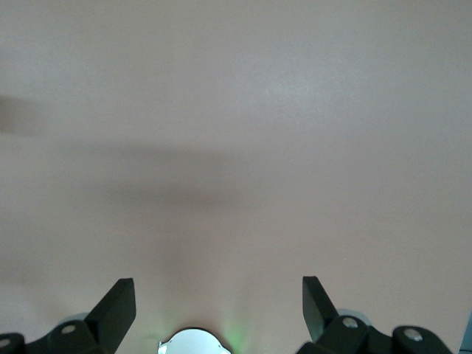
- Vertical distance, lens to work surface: 61.8 cm
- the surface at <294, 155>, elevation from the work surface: 0.0 cm
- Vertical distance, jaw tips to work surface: 47.3 cm
